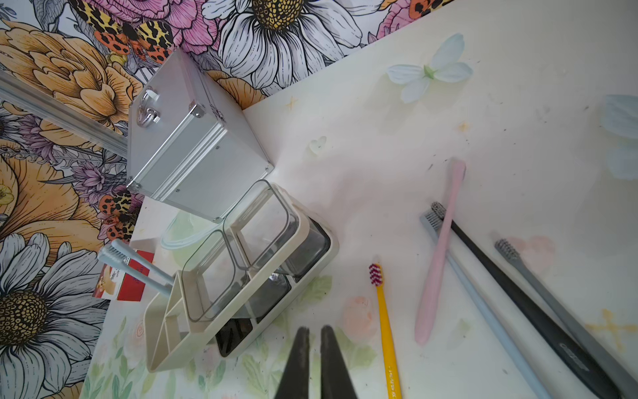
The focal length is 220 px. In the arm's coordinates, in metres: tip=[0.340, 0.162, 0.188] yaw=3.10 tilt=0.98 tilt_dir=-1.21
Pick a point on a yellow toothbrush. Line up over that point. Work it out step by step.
Yellow toothbrush: pixel (386, 328)
Spot straight below the gripper: (399, 321)
Offset right in the picture ~ -0.013 m
Offset up in the picture ~ -0.007 m
Picture right, in the arm's axes = (cos(yaw), sin(yaw)) = (cos(3.10), sin(3.10)) = (-0.999, 0.042)
Picture up, in the arm's axes = (-sin(yaw), cos(yaw)) = (-0.042, -0.999)
Move = offset right * picture right + offset up * picture up = -0.013 * (-0.999, 0.042) + (-0.007) * (-0.042, -0.999) = (0.013, 0.006) m
Goal = tip + move = (0.340, 0.162) + (0.013, 0.006) = (0.353, 0.168) m
Distance to move = sqrt(0.013**2 + 0.006**2) = 0.014 m
Lined up already (within 0.02 m)? 0.014 < 0.02, so yes
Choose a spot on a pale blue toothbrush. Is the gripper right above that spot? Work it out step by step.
Pale blue toothbrush: pixel (482, 311)
Spot straight below the gripper: (399, 321)
Offset right in the picture ~ 0.076 m
Offset up in the picture ~ 0.010 m
Picture right, in the arm's axes = (cos(yaw), sin(yaw)) = (cos(3.10), sin(3.10)) = (-0.999, 0.042)
Picture up, in the arm's axes = (-sin(yaw), cos(yaw)) = (-0.042, -0.999)
Move = offset right * picture right + offset up * picture up = 0.076 * (-0.999, 0.042) + 0.010 * (-0.042, -0.999) = (-0.076, -0.007) m
Goal = tip + move = (0.340, 0.162) + (-0.076, -0.007) = (0.264, 0.155) m
Distance to move = sqrt((-0.076)**2 + (-0.007)**2) = 0.076 m
Lined up (within 0.02 m)? 0.076 >= 0.02, so no
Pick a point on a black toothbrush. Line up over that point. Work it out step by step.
Black toothbrush: pixel (518, 296)
Spot straight below the gripper: (399, 321)
Offset right in the picture ~ 0.104 m
Offset up in the picture ~ 0.021 m
Picture right, in the arm's axes = (cos(yaw), sin(yaw)) = (cos(3.10), sin(3.10)) = (-0.999, 0.042)
Picture up, in the arm's axes = (-sin(yaw), cos(yaw)) = (-0.042, -0.999)
Move = offset right * picture right + offset up * picture up = 0.104 * (-0.999, 0.042) + 0.021 * (-0.042, -0.999) = (-0.105, -0.017) m
Goal = tip + move = (0.340, 0.162) + (-0.105, -0.017) = (0.235, 0.145) m
Distance to move = sqrt((-0.105)**2 + (-0.017)**2) = 0.106 m
Lined up already (within 0.02 m)? 0.106 >= 0.02, so no
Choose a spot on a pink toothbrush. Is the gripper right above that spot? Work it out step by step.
Pink toothbrush: pixel (438, 259)
Spot straight below the gripper: (399, 321)
Offset right in the picture ~ 0.048 m
Offset up in the picture ~ 0.057 m
Picture right, in the arm's axes = (cos(yaw), sin(yaw)) = (cos(3.10), sin(3.10)) = (-0.999, 0.042)
Picture up, in the arm's axes = (-sin(yaw), cos(yaw)) = (-0.042, -0.999)
Move = offset right * picture right + offset up * picture up = 0.048 * (-0.999, 0.042) + 0.057 * (-0.042, -0.999) = (-0.050, -0.055) m
Goal = tip + move = (0.340, 0.162) + (-0.050, -0.055) = (0.290, 0.107) m
Distance to move = sqrt((-0.050)**2 + (-0.055)**2) = 0.074 m
Lined up (within 0.02 m)? 0.074 >= 0.02, so no
